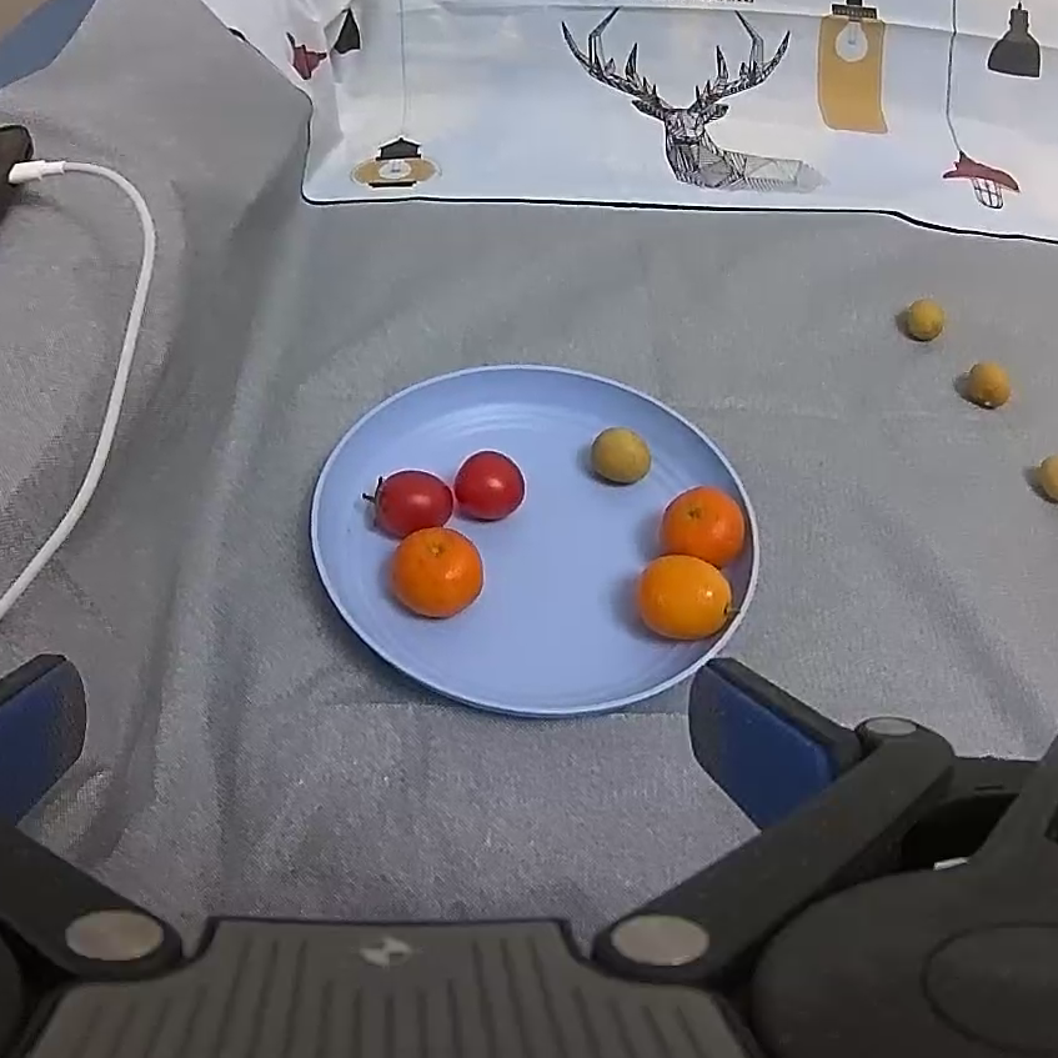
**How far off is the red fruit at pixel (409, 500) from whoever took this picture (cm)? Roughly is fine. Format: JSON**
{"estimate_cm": 41}

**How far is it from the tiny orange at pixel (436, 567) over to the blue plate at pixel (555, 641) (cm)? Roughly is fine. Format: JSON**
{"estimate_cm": 6}

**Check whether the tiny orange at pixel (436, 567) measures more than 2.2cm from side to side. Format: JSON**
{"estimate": true}

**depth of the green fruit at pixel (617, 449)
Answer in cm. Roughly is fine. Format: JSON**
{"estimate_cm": 43}

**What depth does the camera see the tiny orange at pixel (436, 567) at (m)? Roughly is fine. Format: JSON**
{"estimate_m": 0.38}

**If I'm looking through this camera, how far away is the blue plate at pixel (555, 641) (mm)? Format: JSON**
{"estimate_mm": 379}

